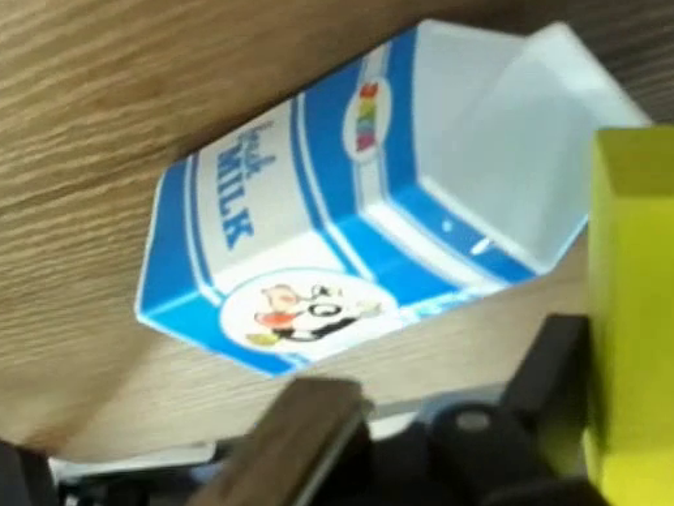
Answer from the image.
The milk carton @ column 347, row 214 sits 17.0 centimetres from the camera.
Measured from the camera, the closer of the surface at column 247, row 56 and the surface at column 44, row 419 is the surface at column 247, row 56.
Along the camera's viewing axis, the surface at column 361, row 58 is 18.8 centimetres out.
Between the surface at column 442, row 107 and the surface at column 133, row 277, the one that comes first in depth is the surface at column 442, row 107.
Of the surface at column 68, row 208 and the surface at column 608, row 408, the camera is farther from the surface at column 68, row 208.
